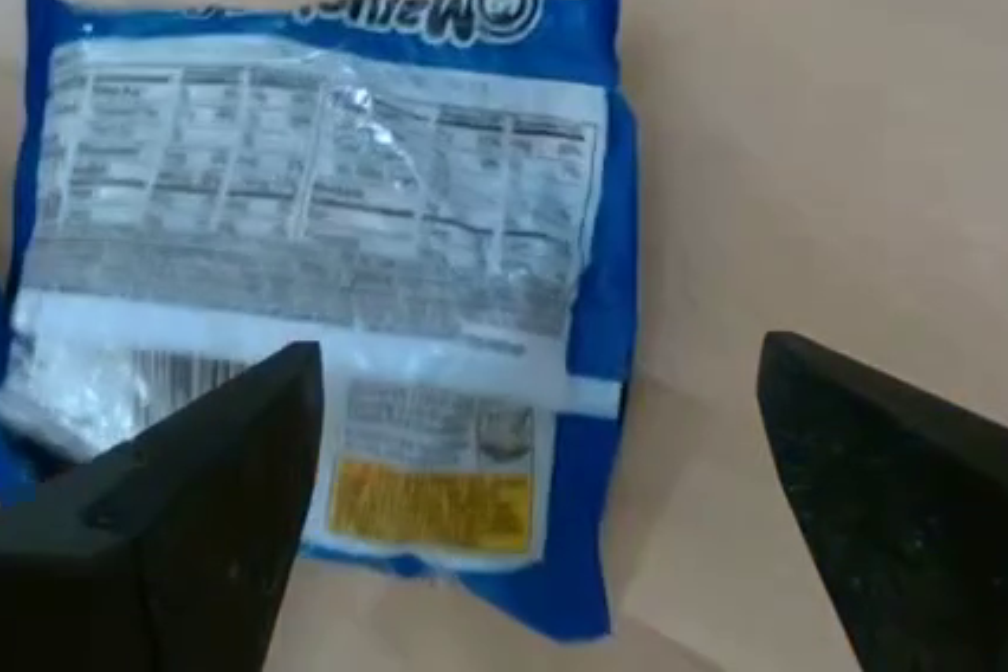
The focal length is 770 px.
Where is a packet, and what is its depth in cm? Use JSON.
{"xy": [332, 173], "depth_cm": 14.8}
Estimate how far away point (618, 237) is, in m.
0.146
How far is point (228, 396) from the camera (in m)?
0.085
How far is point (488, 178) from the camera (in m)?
0.145
